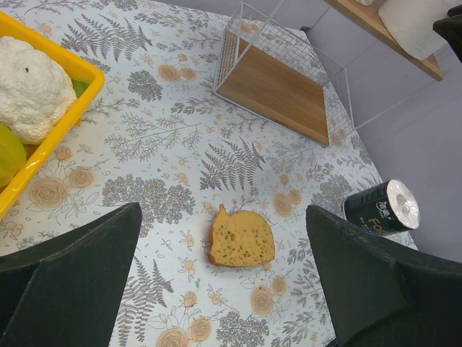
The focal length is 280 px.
If this camera image were flipped horizontally twice, which side of the plain white paper towel roll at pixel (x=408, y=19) would the cauliflower be on: right or left? Answer in JSON. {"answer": "left"}
After swapping the positions of the plain white paper towel roll and the cauliflower in an editor, which side of the plain white paper towel roll is the cauliflower on, right or left? Answer in JSON. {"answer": "right"}
Taking image rows numbered from the top, is the row of the plain white paper towel roll minus the row of the cauliflower positive or negative? Answer in JSON. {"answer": "negative"}
